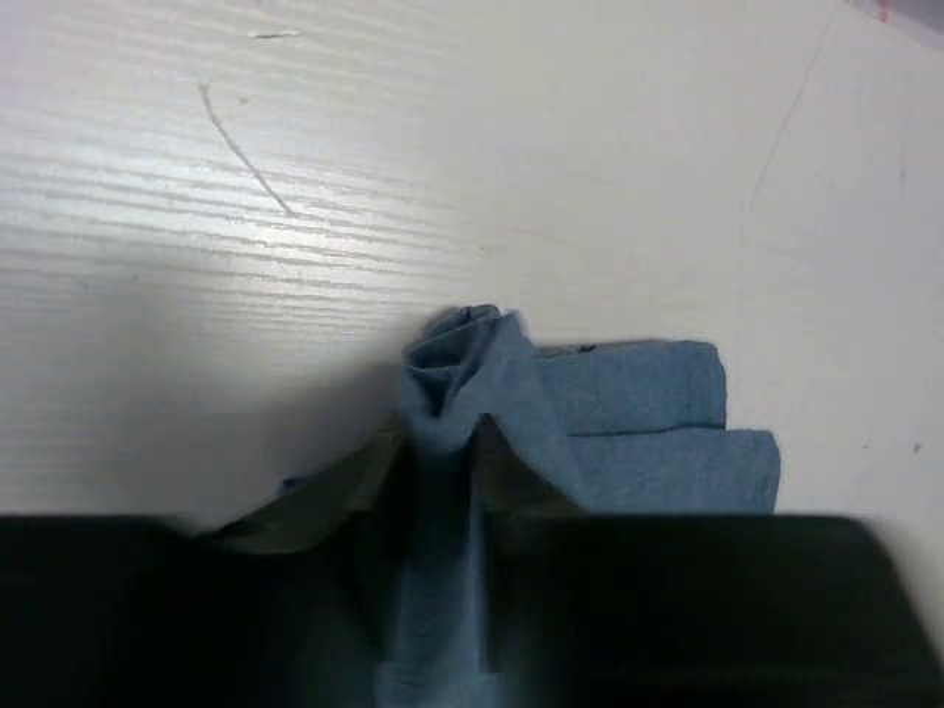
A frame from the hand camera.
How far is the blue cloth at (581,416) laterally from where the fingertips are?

right: 1.8 inches

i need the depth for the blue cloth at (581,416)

7.8 inches

